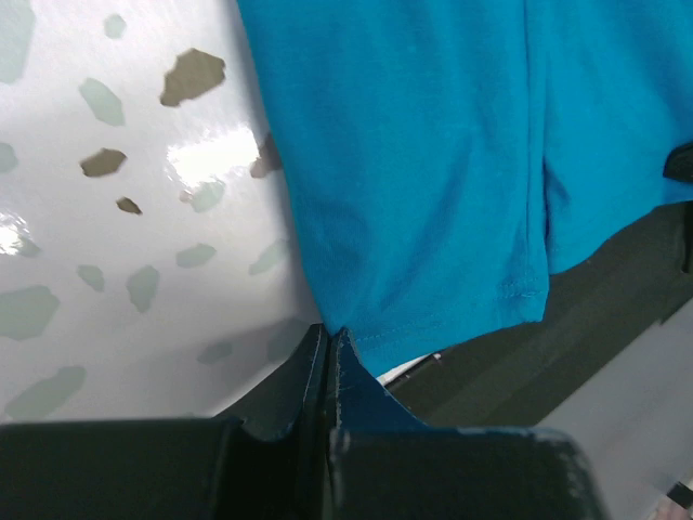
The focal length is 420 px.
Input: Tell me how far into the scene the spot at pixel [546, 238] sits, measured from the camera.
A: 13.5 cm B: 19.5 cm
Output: B: 19.5 cm
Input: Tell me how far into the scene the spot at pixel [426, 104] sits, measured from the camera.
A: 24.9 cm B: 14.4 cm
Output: B: 14.4 cm
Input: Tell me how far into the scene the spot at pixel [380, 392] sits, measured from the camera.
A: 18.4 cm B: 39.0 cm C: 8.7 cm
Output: C: 8.7 cm
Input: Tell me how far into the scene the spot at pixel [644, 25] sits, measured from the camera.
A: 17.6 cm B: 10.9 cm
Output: A: 17.6 cm
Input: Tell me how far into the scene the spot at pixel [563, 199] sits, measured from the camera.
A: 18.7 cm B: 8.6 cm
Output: A: 18.7 cm
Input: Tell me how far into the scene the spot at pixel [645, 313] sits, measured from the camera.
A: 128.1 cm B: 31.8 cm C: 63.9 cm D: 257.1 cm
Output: B: 31.8 cm
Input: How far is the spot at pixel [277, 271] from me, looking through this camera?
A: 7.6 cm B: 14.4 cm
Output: B: 14.4 cm
